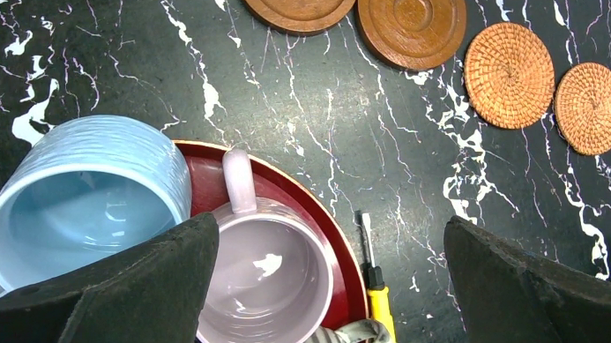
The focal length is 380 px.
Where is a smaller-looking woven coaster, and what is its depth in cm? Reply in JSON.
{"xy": [591, 106], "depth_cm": 40.7}
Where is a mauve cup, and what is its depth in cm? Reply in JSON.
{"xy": [269, 297], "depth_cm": 27.4}
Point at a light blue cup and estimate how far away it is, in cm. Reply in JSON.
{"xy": [97, 191], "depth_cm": 26.4}
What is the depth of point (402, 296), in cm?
35.3
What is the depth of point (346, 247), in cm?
31.0
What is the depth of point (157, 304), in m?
0.098
